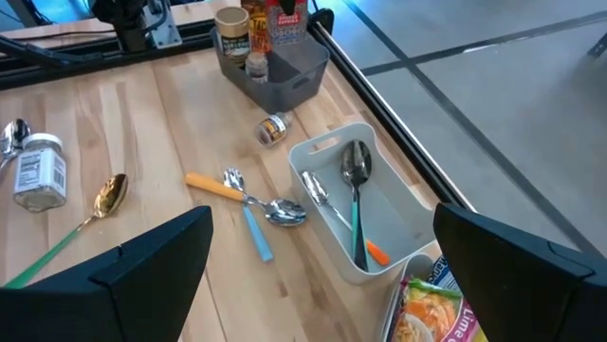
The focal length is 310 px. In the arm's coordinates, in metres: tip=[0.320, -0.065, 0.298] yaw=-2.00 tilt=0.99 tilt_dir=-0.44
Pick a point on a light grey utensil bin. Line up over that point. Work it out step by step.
Light grey utensil bin: pixel (395, 217)
Spot straight below the gripper: (306, 341)
Error right in the image ~ 0.131 m
Error up in the image ~ 0.163 m
Image right, in the arm's axes = (cos(yaw), sin(yaw)) = (cos(-2.00), sin(-2.00)) = (-0.416, -0.909)
Image up, in the arm's axes = (-sin(yaw), cos(yaw)) = (0.909, -0.416)
Move = error right * image right + error up * image up = 0.131 * (-0.416, -0.909) + 0.163 * (0.909, -0.416) = (0.094, -0.187) m
New position = tip + move = (0.320, -0.065) + (0.094, -0.187) = (0.414, -0.252) m
Distance to move = sqrt(0.094**2 + (-0.187)**2) = 0.209 m
Already lined up (within 0.02 m)? 0.209 >= 0.02, so no
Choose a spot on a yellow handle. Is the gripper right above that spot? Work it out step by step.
Yellow handle: pixel (196, 180)
Spot straight below the gripper: (306, 341)
Error right in the image ~ -0.163 m
Error up in the image ~ 0.205 m
Image right, in the arm's axes = (cos(yaw), sin(yaw)) = (cos(-2.00), sin(-2.00)) = (-0.416, -0.909)
Image up, in the arm's axes = (-sin(yaw), cos(yaw)) = (0.909, -0.416)
Move = error right * image right + error up * image up = -0.163 * (-0.416, -0.909) + 0.205 * (0.909, -0.416) = (0.254, 0.063) m
New position = tip + move = (0.320, -0.065) + (0.254, 0.063) = (0.574, -0.002) m
Distance to move = sqrt(0.254**2 + 0.063**2) = 0.262 m
Lined up (within 0.02 m)? 0.262 >= 0.02, so no
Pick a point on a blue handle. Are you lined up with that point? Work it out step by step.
Blue handle: pixel (260, 241)
Spot straight below the gripper: (306, 341)
Error right in the image ~ -0.061 m
Error up in the image ~ 0.115 m
Image right, in the arm's axes = (cos(yaw), sin(yaw)) = (cos(-2.00), sin(-2.00)) = (-0.416, -0.909)
Image up, in the arm's axes = (-sin(yaw), cos(yaw)) = (0.909, -0.416)
Move = error right * image right + error up * image up = -0.061 * (-0.416, -0.909) + 0.115 * (0.909, -0.416) = (0.130, 0.008) m
New position = tip + move = (0.320, -0.065) + (0.130, 0.008) = (0.450, -0.057) m
Distance to move = sqrt(0.130**2 + 0.008**2) = 0.130 m
Lined up (within 0.02 m)? 0.130 >= 0.02, so no
